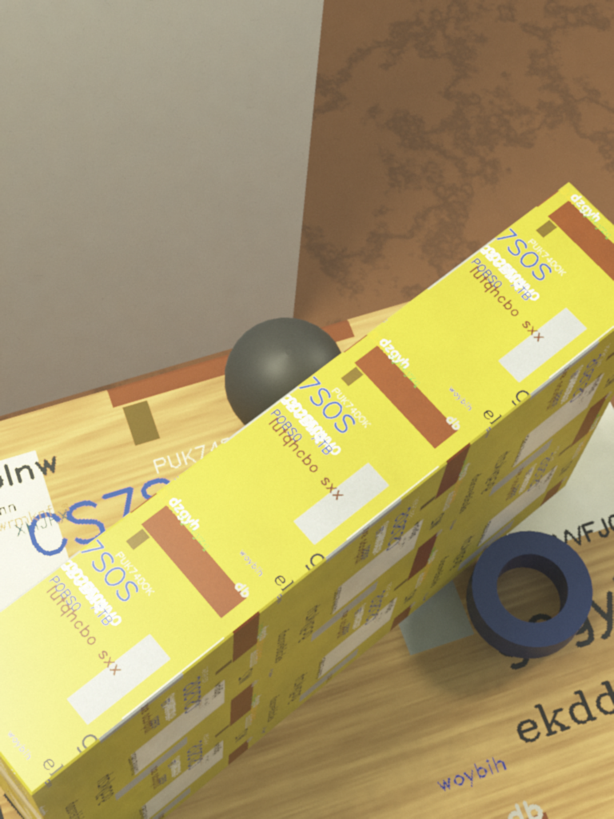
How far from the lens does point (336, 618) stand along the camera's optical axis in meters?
0.637

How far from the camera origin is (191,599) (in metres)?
0.539

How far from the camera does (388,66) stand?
1.716m

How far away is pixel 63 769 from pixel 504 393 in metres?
0.194

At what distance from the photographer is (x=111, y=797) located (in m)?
0.599

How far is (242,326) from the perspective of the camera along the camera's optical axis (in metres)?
1.541

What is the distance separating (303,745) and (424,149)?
41.06 inches

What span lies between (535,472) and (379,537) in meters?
0.138

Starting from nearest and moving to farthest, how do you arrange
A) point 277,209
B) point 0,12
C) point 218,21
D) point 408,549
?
point 408,549
point 0,12
point 218,21
point 277,209

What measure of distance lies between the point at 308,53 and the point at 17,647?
0.735 m

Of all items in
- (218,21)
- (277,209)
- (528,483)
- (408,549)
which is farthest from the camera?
(277,209)

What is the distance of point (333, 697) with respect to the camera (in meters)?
0.734

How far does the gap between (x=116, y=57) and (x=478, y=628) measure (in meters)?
0.533

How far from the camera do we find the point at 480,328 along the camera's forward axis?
23.03 inches

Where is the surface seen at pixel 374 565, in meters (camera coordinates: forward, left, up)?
(0.609, -0.025, -0.057)

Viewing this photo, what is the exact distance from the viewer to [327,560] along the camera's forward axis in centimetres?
54.9

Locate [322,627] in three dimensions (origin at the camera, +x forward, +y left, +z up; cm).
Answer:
(63.1, -0.6, -8.3)

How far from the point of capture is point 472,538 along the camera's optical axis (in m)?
0.712

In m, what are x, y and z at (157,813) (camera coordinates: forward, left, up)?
(0.688, 0.062, -0.167)

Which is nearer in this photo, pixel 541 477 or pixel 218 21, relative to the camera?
pixel 541 477

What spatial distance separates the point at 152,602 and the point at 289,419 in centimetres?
7.9

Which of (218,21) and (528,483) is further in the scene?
(218,21)

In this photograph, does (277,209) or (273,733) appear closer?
(273,733)
